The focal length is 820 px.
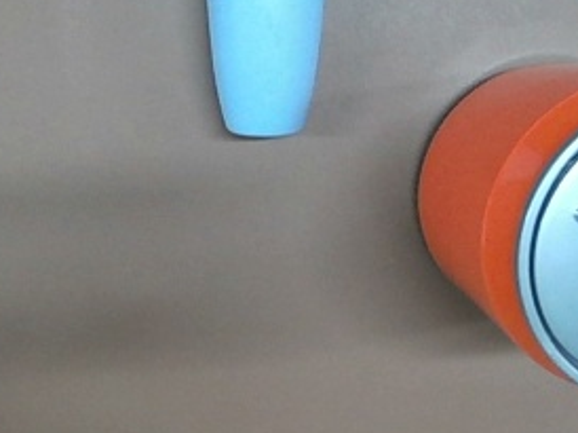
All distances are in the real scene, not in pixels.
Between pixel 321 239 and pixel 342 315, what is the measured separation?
6.2 cm

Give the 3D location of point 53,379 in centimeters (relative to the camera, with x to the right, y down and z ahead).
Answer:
(-18.3, 12.6, 62.1)

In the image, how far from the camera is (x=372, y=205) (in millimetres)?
608

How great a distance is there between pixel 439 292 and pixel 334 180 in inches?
4.64

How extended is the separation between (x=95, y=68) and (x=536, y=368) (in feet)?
1.319

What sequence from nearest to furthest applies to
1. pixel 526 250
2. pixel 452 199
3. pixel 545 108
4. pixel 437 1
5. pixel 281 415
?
pixel 526 250 → pixel 545 108 → pixel 452 199 → pixel 437 1 → pixel 281 415

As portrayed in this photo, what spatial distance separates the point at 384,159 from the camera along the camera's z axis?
60.1cm

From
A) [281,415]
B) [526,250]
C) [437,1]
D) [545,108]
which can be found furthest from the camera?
[281,415]

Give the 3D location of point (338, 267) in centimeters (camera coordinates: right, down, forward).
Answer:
(3.6, 3.8, 61.5)

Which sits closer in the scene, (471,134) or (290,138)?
(471,134)

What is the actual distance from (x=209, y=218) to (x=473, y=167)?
20.5 cm

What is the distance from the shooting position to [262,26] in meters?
0.516

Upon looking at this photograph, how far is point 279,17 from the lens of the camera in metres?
0.514

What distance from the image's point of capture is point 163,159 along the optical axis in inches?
23.36

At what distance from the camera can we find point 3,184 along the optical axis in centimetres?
59.1

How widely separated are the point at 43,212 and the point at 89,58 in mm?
118

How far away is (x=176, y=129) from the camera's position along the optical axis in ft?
1.935

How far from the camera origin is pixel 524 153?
0.433 m

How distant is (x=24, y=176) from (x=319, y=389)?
276mm

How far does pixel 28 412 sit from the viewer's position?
625mm

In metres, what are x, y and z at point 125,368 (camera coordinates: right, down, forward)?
(-0.127, 0.117, 0.622)

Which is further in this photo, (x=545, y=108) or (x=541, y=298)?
(x=545, y=108)

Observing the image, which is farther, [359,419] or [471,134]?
[359,419]
